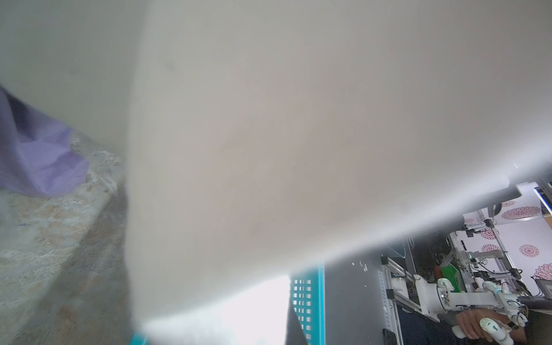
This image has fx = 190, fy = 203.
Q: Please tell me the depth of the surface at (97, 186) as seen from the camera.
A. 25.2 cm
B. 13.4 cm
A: A
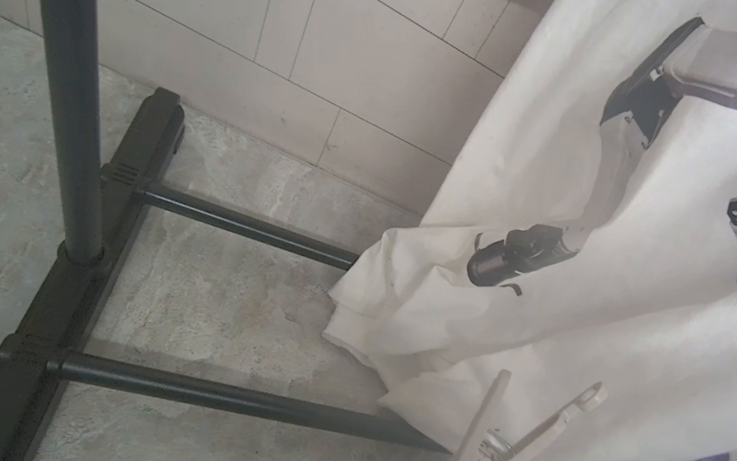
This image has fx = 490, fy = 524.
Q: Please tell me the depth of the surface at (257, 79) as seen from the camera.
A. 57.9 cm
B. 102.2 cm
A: A
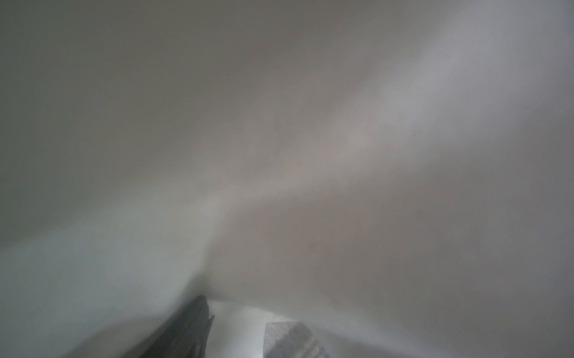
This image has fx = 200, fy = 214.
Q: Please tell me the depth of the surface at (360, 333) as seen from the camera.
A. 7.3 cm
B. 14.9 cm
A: A
